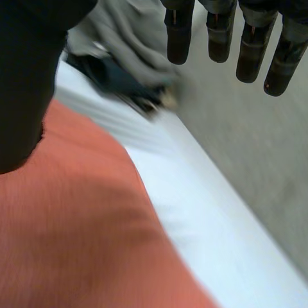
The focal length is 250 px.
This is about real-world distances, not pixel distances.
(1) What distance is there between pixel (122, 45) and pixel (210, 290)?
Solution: 467 millimetres
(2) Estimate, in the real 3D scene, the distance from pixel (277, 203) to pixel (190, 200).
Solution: 286 millimetres
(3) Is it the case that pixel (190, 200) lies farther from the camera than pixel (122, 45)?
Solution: No
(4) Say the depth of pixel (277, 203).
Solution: 583 millimetres
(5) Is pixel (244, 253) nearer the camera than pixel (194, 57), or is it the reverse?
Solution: Pixel (244, 253)
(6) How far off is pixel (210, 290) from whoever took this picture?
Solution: 282 millimetres
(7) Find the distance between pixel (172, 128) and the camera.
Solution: 664 millimetres
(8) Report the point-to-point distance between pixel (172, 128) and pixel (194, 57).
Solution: 316 millimetres
